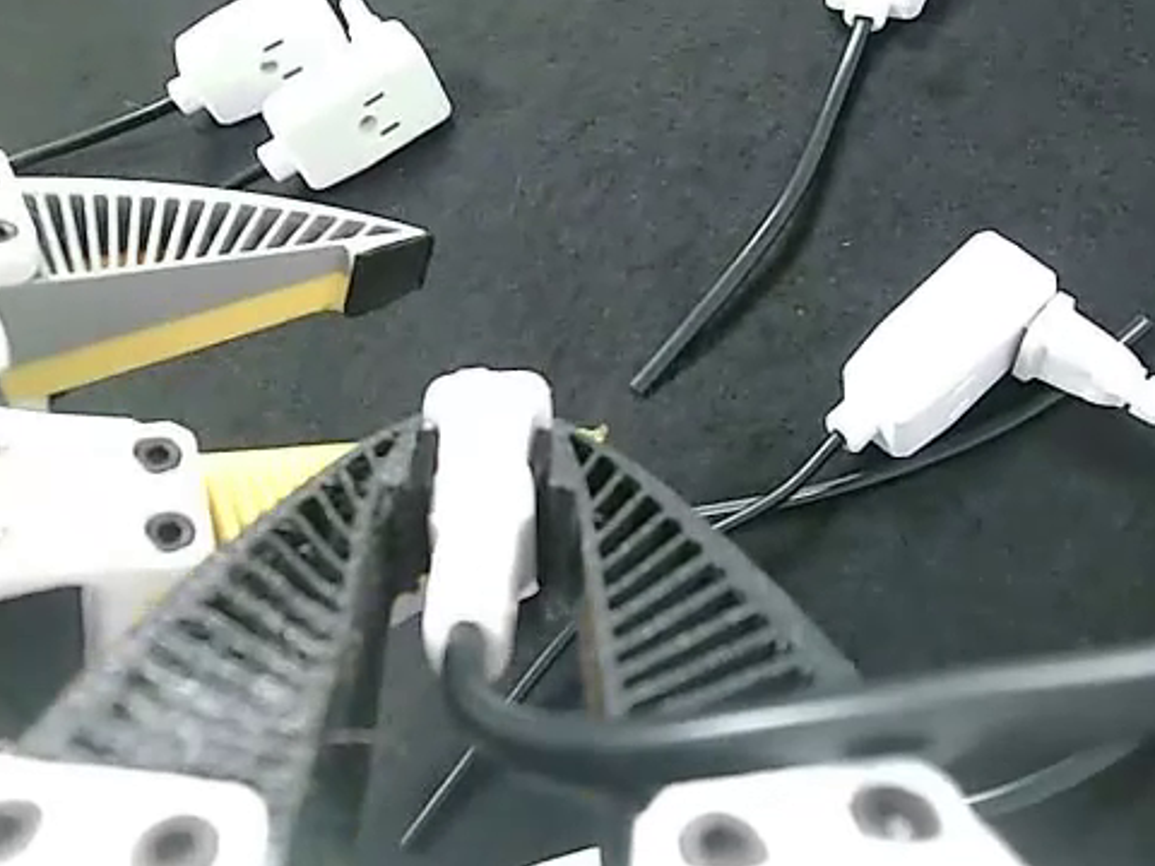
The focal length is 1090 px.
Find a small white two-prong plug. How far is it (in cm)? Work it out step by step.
Location: (477, 532)
Edge pixels: (429, 524), (535, 524)
Size in the image = 535 - 429 = 106 px
Actual size ≈ 1.1 cm
Distance from the camera = focal length × actual size / size in the image = 1090 × 1.1 / 106 = 11.3 cm
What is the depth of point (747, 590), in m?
0.096
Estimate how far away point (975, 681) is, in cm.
7.7
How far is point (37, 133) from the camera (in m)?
0.358
